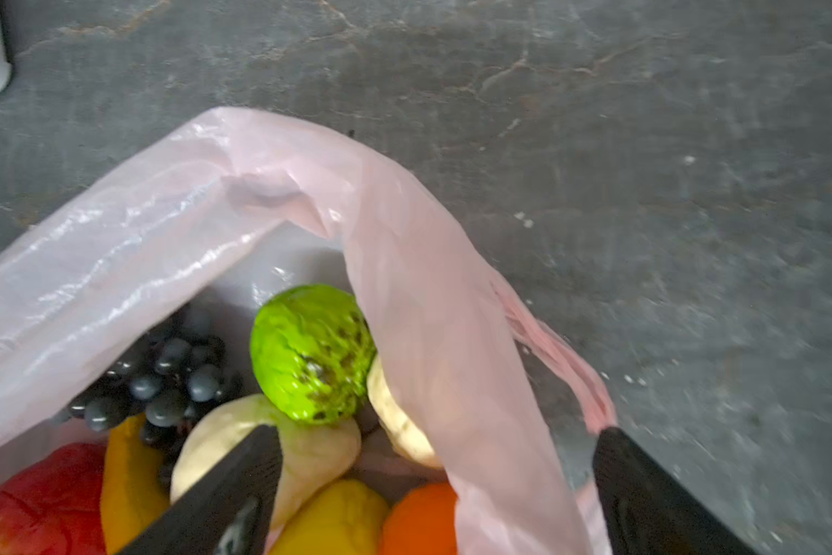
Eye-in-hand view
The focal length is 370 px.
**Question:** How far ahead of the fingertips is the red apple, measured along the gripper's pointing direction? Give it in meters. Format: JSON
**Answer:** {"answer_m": 0.048}

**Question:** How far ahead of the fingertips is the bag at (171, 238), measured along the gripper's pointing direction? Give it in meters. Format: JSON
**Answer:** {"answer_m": 0.072}

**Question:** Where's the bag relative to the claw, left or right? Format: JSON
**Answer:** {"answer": "left"}

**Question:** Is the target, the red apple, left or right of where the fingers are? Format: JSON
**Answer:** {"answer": "left"}

